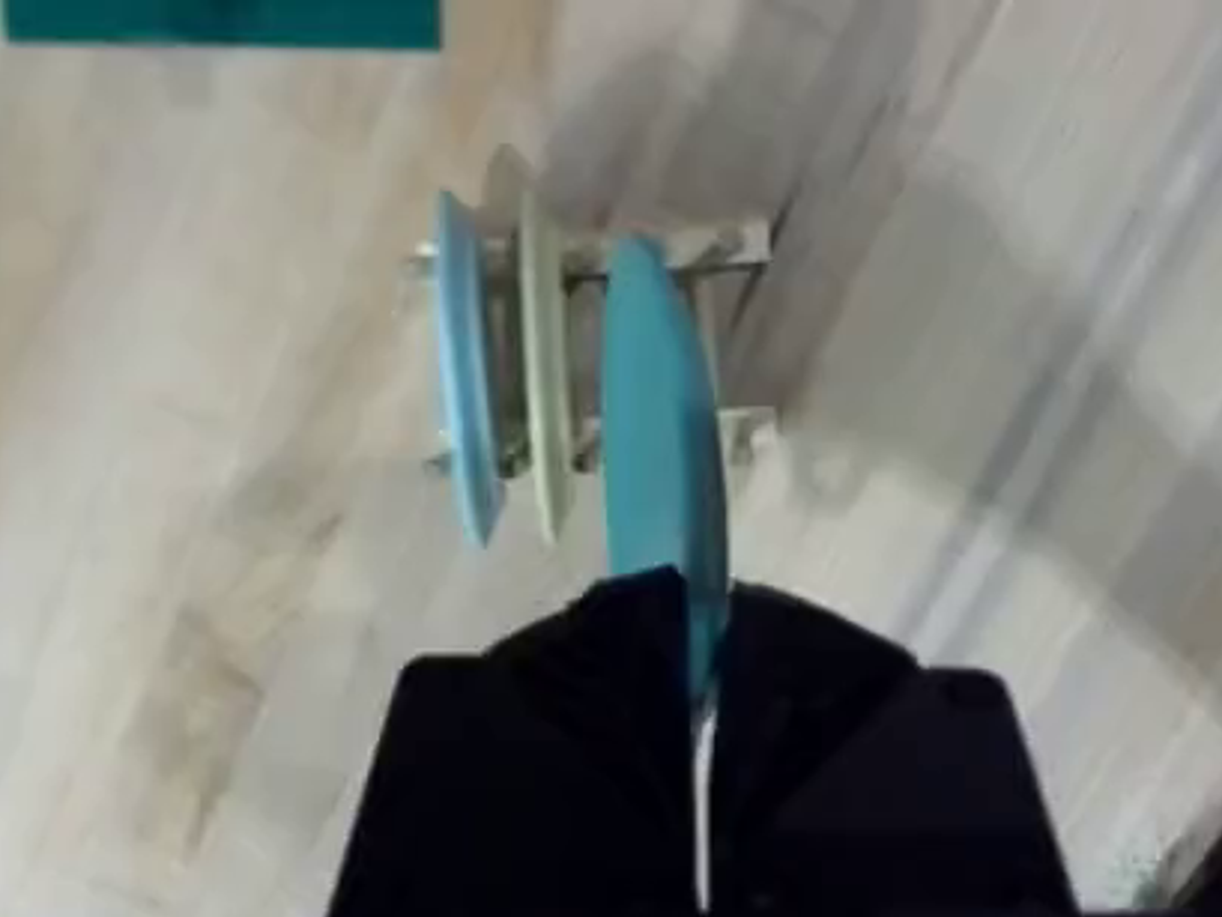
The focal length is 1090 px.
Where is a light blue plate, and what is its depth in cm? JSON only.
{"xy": [455, 240], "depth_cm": 30.8}
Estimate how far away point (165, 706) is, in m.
0.458
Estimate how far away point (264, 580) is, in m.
0.442
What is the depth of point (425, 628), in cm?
44.4
